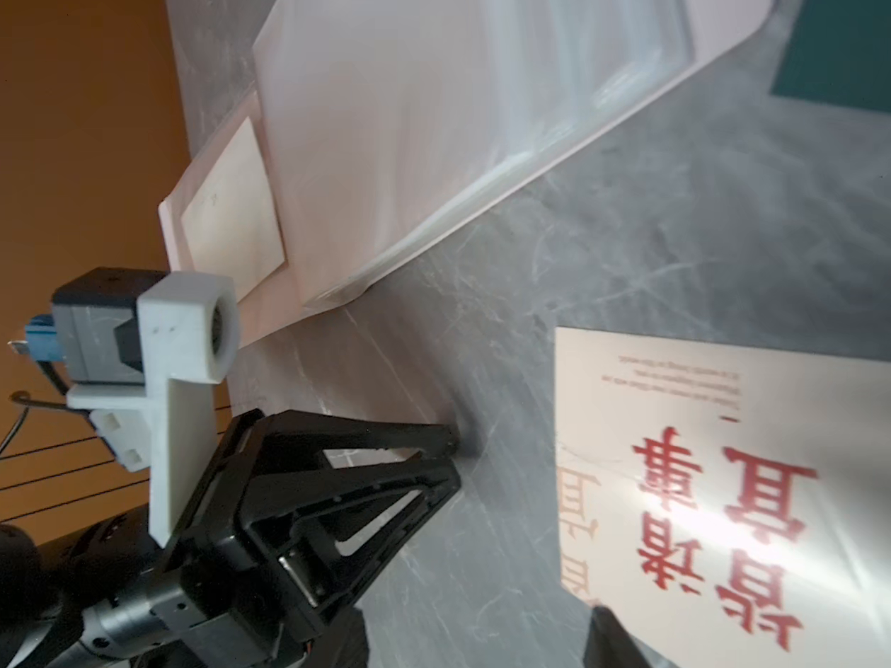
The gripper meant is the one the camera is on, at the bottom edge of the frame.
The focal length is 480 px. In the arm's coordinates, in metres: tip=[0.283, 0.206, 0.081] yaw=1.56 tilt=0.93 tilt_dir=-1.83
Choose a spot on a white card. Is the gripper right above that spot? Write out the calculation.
White card: pixel (881, 541)
Where the gripper would land: (671, 510)
Error right in the picture ≈ 0.045 m
Error up in the picture ≈ 0.015 m (measured in the arm's xy plane; from this camera angle, the point appears below the landing spot)
Picture right, in the arm's axes = (cos(yaw), sin(yaw)) = (cos(1.56), sin(1.56)) = (0.011, 1.000)
Picture up, in the arm's axes = (-sin(yaw), cos(yaw)) = (-1.000, 0.011)
Move = error right · picture right + error up · picture up = 0.045 · (0.011, 1.000) + 0.015 · (-1.000, 0.011) = (-0.015, 0.045) m
Target = tip + move = (0.283, 0.206) + (-0.015, 0.045) = (0.268, 0.251) m
Length of the move = √((-0.015)² + 0.045²) = 0.047 m
Lined up (within 0.02 m)? 0.047 ≥ 0.02, so no
